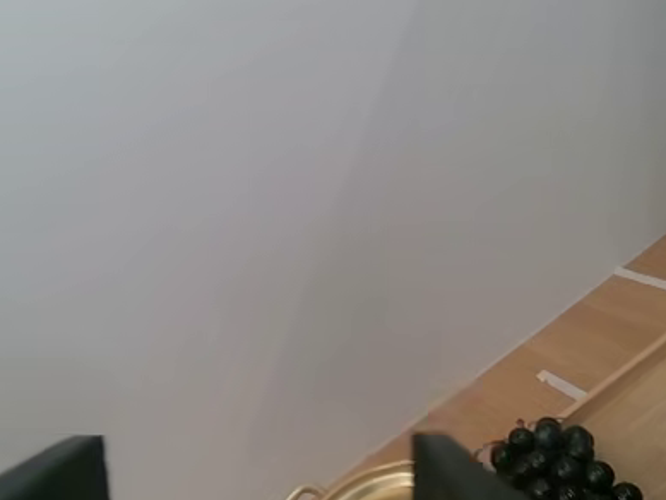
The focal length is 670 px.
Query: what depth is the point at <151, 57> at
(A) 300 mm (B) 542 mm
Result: (B)
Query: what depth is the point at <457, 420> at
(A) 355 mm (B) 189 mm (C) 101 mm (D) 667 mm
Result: (D)
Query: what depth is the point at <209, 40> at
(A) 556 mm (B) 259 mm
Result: (A)
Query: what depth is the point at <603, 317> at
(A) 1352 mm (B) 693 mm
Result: (B)
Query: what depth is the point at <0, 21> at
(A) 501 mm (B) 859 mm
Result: (A)
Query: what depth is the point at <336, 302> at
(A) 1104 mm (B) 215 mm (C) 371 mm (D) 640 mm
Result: (D)
